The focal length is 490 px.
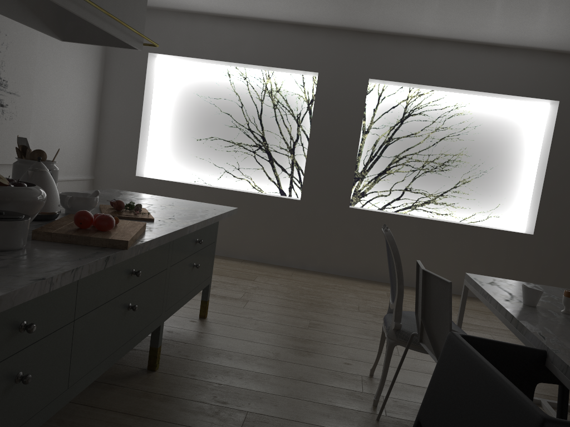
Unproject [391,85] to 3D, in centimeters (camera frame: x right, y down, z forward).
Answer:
(110, -133, 512)

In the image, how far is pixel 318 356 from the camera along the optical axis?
9.15 feet

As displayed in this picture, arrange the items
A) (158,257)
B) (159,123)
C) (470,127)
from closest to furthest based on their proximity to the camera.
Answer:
(158,257) < (470,127) < (159,123)

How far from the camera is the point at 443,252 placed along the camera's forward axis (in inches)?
189

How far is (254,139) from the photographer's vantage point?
5357mm

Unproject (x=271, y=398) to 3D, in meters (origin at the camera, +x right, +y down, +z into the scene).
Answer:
(-0.06, 0.84, 2.23)

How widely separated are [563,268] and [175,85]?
4.35m

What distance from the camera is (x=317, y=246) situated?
4962 mm

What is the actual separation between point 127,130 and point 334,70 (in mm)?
2197

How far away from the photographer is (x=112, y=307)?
1.76 m

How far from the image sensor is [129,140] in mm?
5110

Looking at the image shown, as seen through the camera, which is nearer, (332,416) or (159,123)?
(332,416)

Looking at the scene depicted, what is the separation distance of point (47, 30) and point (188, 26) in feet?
9.53

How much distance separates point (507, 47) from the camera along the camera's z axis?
15.0 feet

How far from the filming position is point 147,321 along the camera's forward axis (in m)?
2.13

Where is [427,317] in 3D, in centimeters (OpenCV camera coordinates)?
(54, 40, 187)

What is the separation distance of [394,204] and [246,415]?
3.56m

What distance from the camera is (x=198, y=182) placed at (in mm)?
5476

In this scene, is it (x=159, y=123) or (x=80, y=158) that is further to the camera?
(x=159, y=123)

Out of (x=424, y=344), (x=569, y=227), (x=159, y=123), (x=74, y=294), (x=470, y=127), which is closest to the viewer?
(x=74, y=294)

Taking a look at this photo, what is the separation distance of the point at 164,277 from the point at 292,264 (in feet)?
9.29

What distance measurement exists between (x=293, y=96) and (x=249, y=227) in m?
1.48
